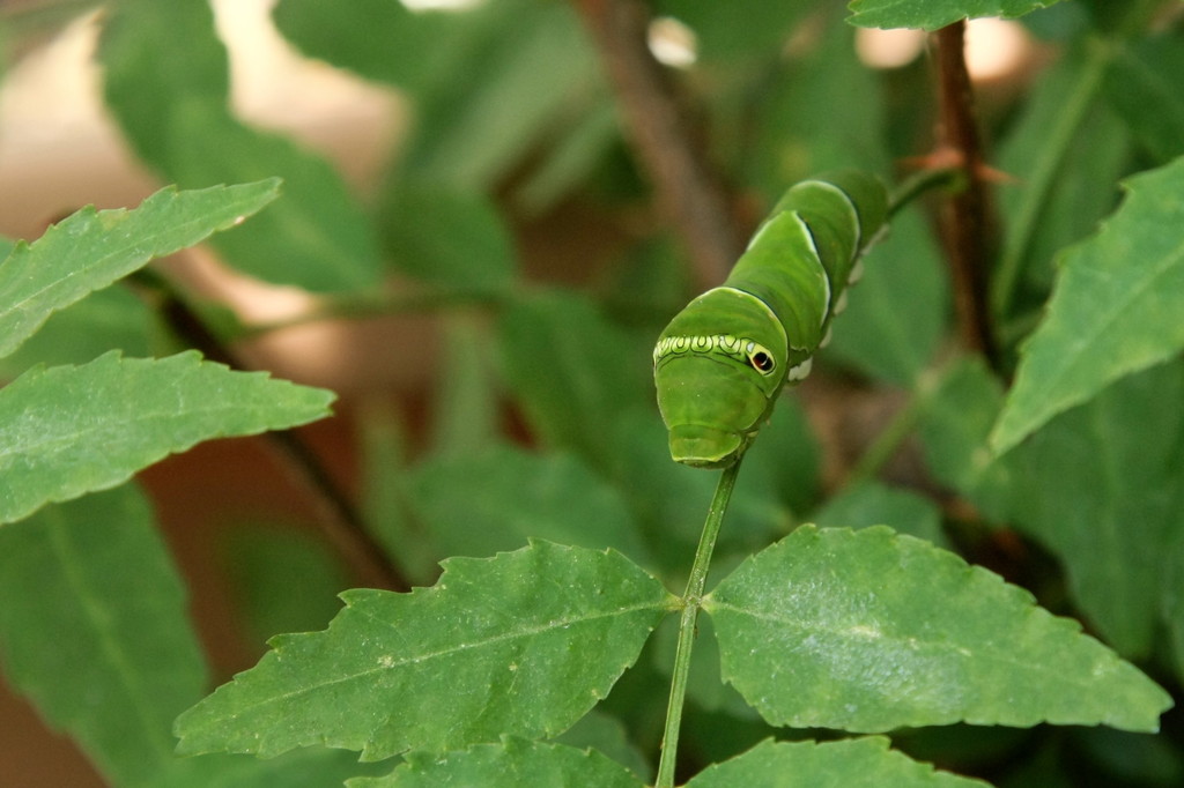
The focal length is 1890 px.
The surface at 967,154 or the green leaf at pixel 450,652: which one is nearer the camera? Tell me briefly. Closer: the green leaf at pixel 450,652
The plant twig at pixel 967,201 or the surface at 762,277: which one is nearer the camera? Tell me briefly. Closer: the surface at 762,277
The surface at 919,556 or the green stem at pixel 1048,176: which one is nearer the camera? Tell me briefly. Closer: the surface at 919,556
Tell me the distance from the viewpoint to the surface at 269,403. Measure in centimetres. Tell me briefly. Roughly 14 cm.
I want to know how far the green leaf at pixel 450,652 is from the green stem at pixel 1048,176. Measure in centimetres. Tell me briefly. 10 cm
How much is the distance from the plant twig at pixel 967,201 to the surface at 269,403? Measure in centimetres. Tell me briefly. About 8 cm.
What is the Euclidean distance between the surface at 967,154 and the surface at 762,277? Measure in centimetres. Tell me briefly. My estimate is 3 cm.
